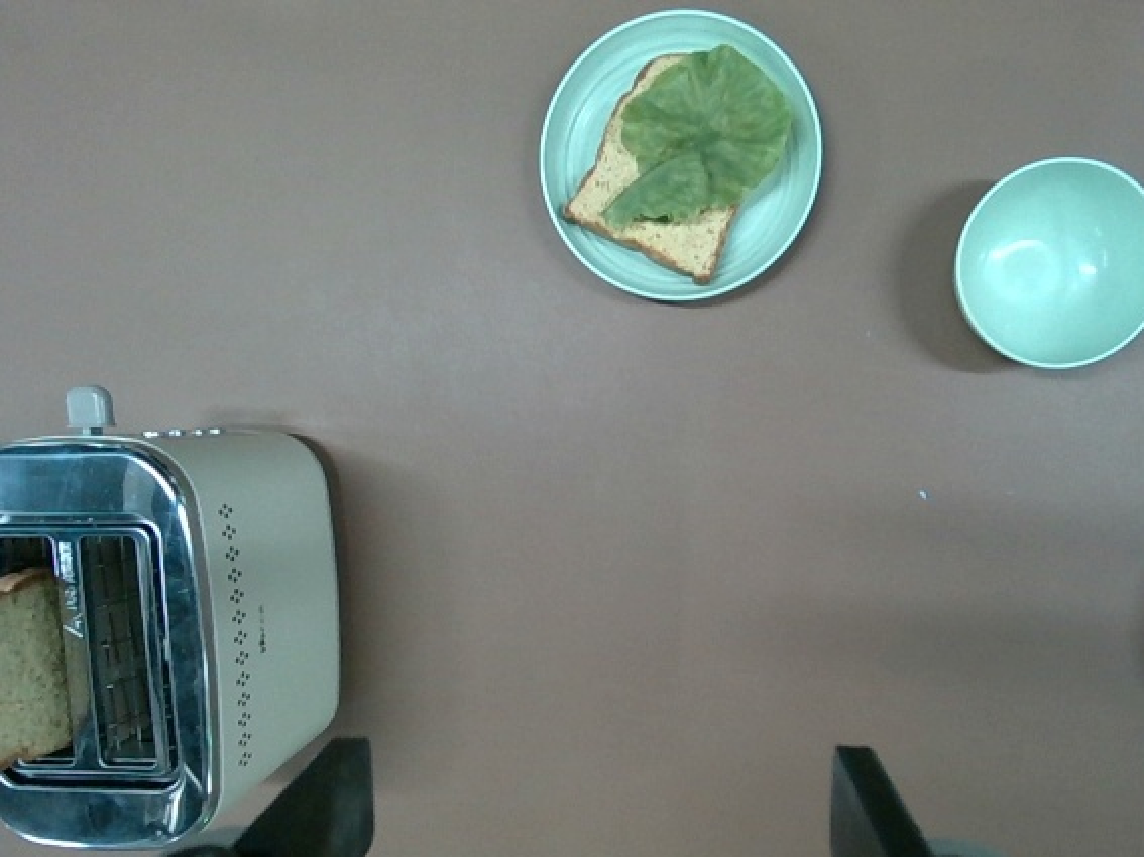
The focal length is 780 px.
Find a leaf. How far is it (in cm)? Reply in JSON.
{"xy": [707, 132], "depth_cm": 53.0}
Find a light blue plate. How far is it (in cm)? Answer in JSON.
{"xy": [773, 212], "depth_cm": 55.0}
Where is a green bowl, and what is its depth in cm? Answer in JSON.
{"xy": [1064, 247], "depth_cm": 52.8}
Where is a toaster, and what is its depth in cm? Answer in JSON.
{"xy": [186, 543], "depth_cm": 44.9}
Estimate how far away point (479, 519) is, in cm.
60.4
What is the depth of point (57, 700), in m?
0.466
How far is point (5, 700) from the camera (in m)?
0.442
